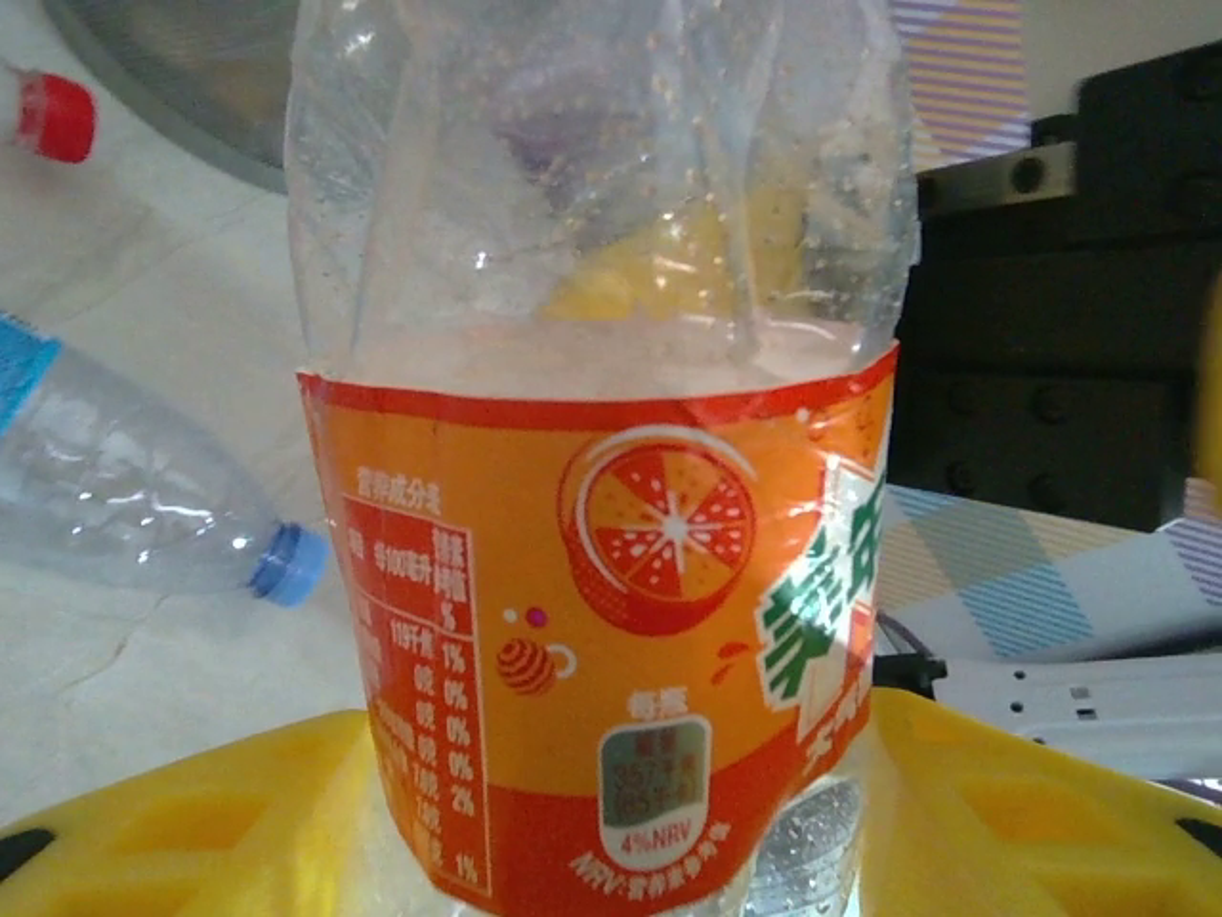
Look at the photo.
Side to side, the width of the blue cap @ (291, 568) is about 2 centimetres.
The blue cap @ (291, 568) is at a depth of 29 centimetres.
